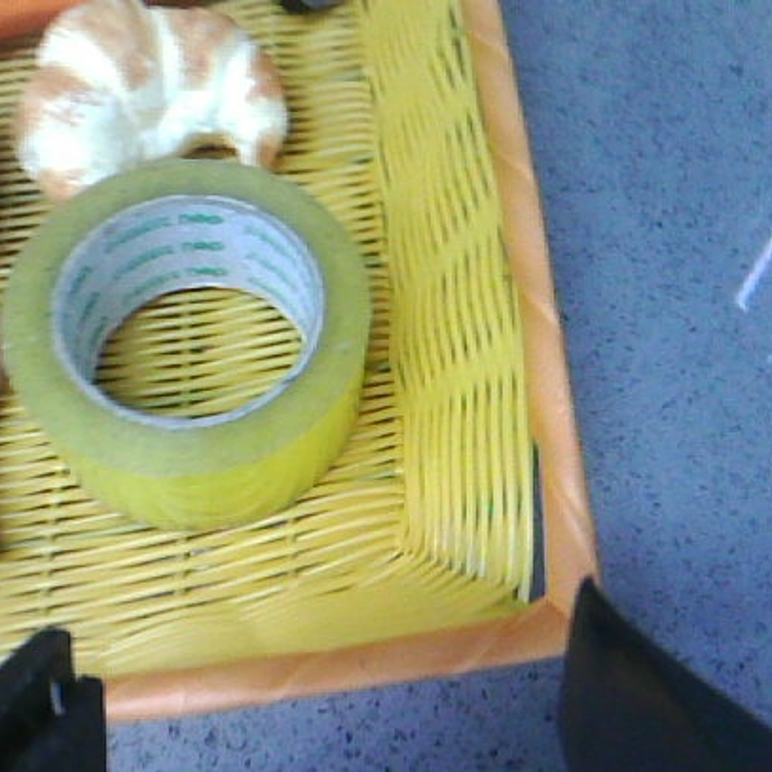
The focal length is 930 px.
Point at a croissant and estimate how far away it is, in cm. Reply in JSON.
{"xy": [137, 84], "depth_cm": 33.7}
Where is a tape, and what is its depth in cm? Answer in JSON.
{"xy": [150, 232], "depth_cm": 30.9}
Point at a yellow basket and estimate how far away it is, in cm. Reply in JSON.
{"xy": [395, 577], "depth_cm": 28.5}
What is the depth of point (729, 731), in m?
0.083
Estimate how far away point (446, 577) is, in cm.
27.2
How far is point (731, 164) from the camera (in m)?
0.373
